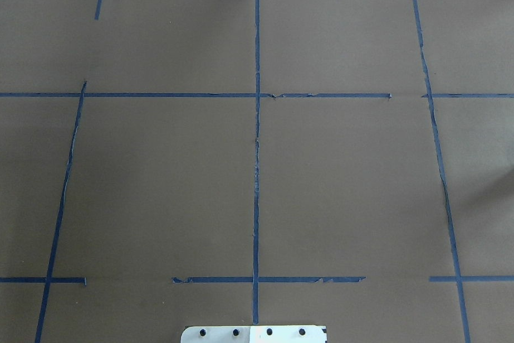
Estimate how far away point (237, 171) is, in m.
0.83
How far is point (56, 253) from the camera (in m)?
0.77
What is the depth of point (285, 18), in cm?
97.9
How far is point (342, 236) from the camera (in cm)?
78.6
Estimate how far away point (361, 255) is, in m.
0.77
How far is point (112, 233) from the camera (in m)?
0.79
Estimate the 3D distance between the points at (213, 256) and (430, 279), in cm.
43.1
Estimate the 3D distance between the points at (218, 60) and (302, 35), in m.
0.21
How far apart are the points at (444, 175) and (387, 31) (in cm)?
38.2
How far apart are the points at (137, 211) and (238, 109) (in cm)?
31.1
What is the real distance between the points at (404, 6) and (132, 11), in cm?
69.1
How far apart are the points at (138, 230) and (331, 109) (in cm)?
49.3
